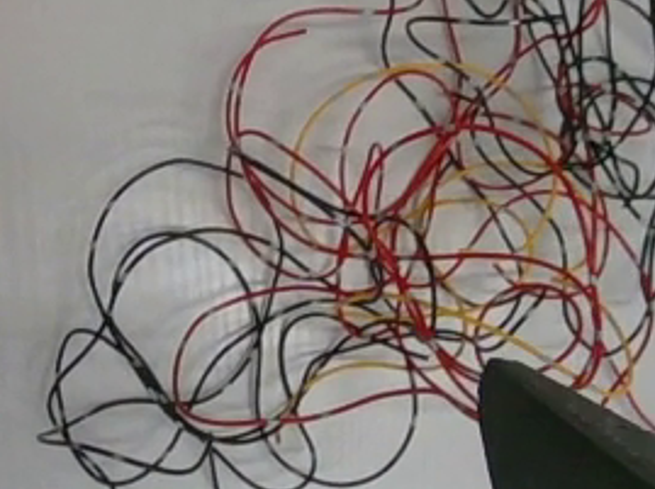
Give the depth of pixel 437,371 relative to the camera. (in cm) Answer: Looks like 31.7 cm.
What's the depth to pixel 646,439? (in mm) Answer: Maybe 111 mm.
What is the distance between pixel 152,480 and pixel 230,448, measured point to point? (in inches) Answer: Around 1.0 in.
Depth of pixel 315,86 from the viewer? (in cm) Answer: Looks like 30.8 cm.
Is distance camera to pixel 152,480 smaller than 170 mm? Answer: No
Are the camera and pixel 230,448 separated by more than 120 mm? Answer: Yes
